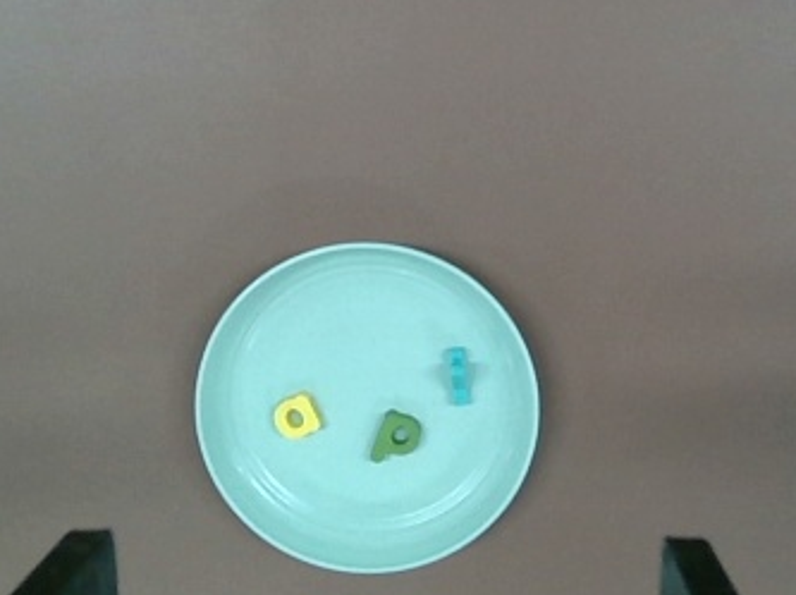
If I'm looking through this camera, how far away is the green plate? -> 546 mm
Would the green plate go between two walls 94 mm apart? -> no
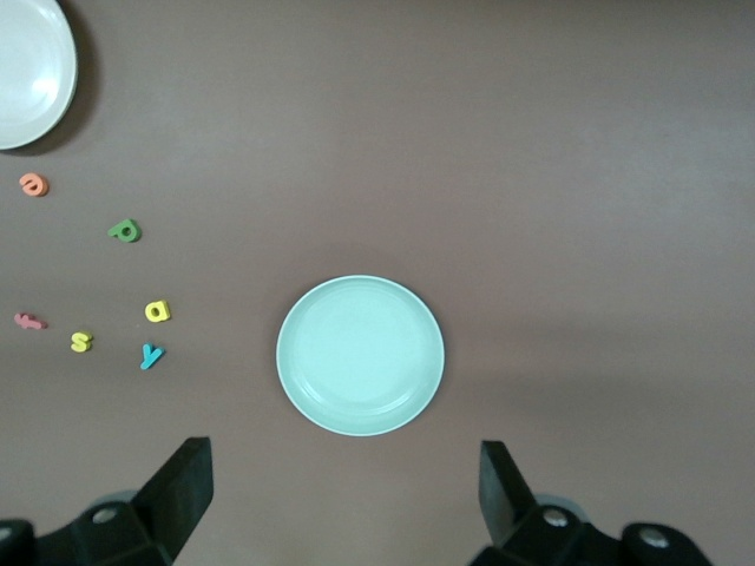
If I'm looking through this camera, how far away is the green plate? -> 558 mm
